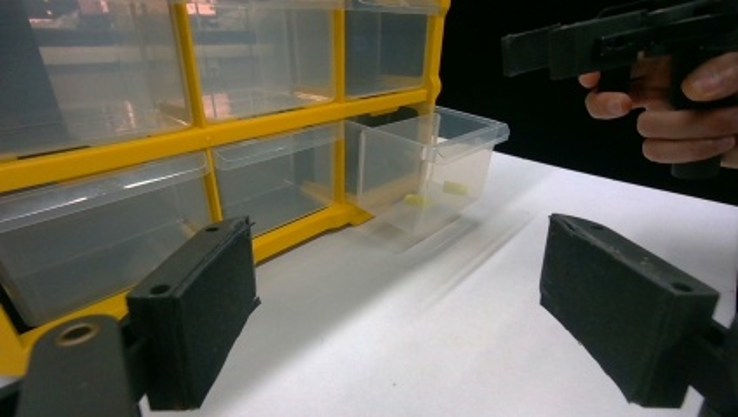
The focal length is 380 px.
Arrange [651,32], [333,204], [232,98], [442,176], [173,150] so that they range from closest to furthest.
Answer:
[651,32] < [173,150] < [232,98] < [442,176] < [333,204]

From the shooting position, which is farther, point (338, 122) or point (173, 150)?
point (338, 122)

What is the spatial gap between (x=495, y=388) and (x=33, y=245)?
0.859 feet

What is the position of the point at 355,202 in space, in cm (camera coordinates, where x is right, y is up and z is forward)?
(-1.0, 0.5, 34.5)

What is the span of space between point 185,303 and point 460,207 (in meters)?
0.317

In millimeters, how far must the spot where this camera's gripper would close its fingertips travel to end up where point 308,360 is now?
147

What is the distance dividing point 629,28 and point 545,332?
186mm

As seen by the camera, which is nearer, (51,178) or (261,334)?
(51,178)

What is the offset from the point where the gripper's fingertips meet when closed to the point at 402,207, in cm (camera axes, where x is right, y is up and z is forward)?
(1.9, 0.7, 20.3)

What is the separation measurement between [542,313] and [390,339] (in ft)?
0.375

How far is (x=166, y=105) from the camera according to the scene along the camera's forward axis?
0.224 m

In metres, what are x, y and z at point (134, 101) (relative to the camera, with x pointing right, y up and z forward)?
(-0.132, 0.060, 0.212)

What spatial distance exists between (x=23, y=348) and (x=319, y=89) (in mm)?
245

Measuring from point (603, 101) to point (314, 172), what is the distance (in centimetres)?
22.6

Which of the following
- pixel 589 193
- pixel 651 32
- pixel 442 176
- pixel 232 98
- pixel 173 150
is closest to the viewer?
pixel 651 32

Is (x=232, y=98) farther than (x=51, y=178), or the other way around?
(x=232, y=98)

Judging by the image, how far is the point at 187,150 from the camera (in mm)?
228

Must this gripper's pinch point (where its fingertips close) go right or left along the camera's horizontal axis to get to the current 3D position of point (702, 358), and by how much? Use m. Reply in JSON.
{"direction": "right", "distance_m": 0.044}

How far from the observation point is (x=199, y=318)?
74 mm

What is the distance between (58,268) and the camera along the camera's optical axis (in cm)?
20.9

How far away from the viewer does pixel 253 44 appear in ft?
0.824

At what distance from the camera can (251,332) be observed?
0.241 metres

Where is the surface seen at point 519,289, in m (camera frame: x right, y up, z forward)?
(0.119, -0.064, 0.294)

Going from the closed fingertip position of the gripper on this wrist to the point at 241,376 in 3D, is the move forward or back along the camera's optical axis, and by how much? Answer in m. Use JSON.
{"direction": "forward", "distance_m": 0.100}

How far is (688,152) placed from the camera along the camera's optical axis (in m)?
0.257

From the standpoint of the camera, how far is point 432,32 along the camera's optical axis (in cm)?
36.7

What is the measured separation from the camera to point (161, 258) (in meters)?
0.250
